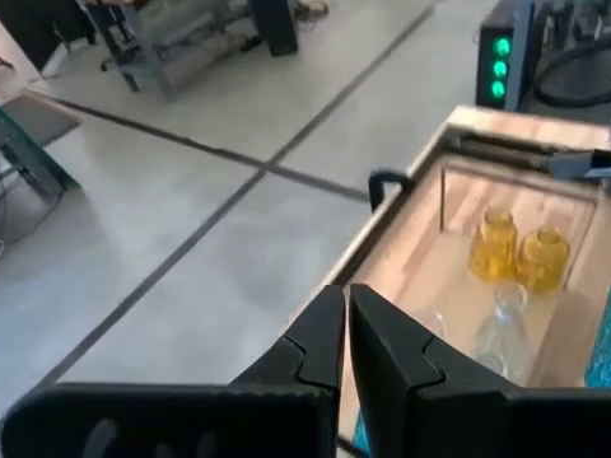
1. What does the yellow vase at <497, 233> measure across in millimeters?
53 millimeters.
